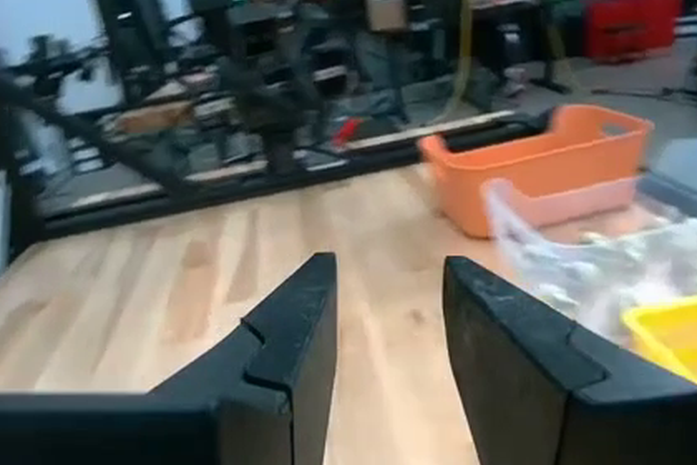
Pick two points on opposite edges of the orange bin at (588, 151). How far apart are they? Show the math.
Physical span ≈ 19.4 cm
Opposite edges: (437, 191), (644, 145)
Apparent span = sqrt((644 - 437)^2 + (191 - 145)^2) = 212 px
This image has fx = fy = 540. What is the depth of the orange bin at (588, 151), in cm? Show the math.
Depth = focal length * physical span / apparent span = 540 * 19.4 / 212 = 49.4 cm
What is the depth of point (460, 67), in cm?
444.0
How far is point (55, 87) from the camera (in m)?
1.892
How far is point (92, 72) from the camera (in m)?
1.999
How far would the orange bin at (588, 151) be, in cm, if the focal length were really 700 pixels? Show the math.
Depth = focal length * physical span / apparent span = 700 * 19.4 / 212 = 64.1 cm
